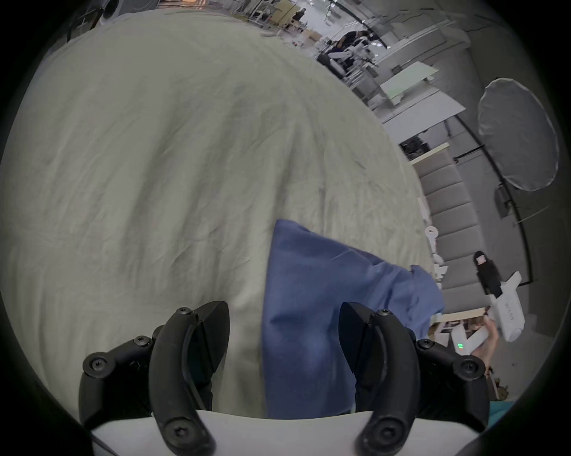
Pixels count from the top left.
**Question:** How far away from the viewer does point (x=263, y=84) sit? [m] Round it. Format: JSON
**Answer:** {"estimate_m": 0.19}

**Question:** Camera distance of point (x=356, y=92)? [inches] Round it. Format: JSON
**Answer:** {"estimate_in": 136}

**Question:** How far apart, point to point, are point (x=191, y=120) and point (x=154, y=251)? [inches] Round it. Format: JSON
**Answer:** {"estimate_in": 4}

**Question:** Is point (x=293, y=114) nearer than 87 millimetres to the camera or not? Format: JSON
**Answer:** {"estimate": false}

